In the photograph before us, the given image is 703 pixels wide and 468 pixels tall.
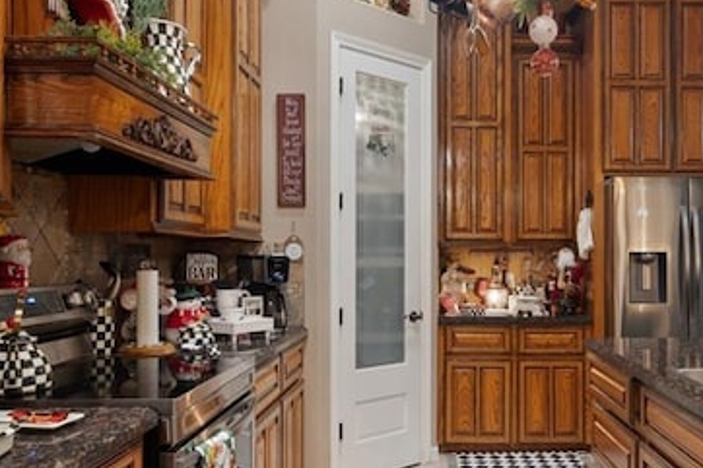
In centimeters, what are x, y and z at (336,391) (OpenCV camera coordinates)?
(-8, 90, 396)

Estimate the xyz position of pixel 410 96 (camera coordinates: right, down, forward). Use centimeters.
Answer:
(38, -87, 442)

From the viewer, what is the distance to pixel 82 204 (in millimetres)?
2737

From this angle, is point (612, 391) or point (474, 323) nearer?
point (612, 391)

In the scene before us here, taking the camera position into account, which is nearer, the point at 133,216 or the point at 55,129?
the point at 55,129

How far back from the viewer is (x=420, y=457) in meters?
4.37

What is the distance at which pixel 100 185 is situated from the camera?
274cm

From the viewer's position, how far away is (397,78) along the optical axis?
14.3 ft

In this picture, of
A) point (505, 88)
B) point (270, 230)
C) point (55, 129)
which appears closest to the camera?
point (55, 129)

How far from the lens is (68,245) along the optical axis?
2.76 m

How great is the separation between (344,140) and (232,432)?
2.11 metres

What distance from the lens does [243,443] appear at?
257cm

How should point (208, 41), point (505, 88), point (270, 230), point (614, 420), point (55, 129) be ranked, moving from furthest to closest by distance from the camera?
point (505, 88) > point (270, 230) > point (208, 41) > point (614, 420) > point (55, 129)

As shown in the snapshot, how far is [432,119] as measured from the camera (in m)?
4.47

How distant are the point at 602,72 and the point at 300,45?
1.98 metres

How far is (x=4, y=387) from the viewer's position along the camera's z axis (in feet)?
6.31

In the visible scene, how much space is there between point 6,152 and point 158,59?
0.80m

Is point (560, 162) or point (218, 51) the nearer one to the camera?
point (218, 51)

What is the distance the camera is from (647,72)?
4.44 meters

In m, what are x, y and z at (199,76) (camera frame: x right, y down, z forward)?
(-0.67, -0.70, 3.27)

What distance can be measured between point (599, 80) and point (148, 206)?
10.1ft

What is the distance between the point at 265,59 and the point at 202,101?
0.87 meters

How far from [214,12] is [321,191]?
1098 millimetres
